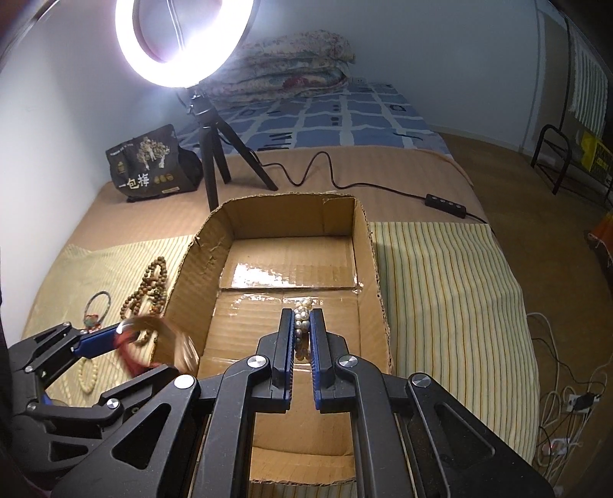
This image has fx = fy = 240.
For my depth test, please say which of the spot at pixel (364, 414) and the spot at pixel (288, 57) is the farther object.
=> The spot at pixel (288, 57)
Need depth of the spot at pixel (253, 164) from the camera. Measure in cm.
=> 35.1 cm
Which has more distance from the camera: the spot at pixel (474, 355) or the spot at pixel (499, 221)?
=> The spot at pixel (499, 221)
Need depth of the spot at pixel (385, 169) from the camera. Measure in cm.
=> 38.8 cm
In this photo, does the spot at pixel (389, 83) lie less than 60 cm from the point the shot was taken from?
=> Nope
